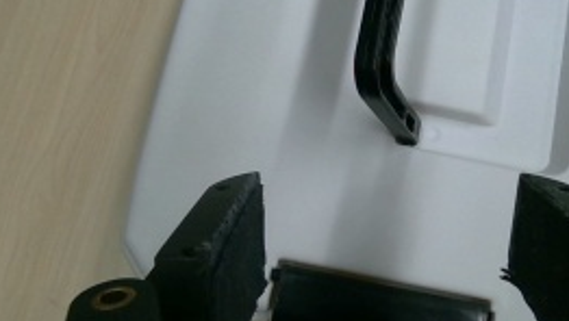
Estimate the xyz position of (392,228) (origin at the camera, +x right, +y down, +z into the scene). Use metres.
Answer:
(0.035, 0.022, 0.148)

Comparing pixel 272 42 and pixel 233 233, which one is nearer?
pixel 233 233

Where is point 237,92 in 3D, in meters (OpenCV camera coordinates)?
(-0.015, -0.023, 0.163)

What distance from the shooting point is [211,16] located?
17.1 centimetres

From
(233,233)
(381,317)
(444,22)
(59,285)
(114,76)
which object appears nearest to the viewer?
(233,233)

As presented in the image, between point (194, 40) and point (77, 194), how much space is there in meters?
0.19

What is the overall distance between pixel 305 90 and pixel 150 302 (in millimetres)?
106

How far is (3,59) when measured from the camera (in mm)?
346

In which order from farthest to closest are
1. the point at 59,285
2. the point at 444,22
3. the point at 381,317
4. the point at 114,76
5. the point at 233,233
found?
the point at 114,76 → the point at 59,285 → the point at 444,22 → the point at 381,317 → the point at 233,233

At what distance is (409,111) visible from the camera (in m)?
0.14

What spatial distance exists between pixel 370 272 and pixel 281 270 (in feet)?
0.09

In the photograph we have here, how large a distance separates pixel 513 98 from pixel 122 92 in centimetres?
25.6

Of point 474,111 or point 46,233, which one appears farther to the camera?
point 46,233

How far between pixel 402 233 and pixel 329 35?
7.2 centimetres

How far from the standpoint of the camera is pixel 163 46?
33.4cm

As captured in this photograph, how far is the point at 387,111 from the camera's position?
5.18 inches

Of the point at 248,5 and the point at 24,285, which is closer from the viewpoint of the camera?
the point at 248,5

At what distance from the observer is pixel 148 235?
0.16 meters

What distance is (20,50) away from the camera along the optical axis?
34.5cm

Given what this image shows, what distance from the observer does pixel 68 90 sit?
1.102ft

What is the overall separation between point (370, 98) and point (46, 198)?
266 mm

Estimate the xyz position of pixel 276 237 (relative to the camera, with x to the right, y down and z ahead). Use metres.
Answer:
(-0.002, 0.025, 0.152)

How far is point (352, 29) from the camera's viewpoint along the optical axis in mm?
165
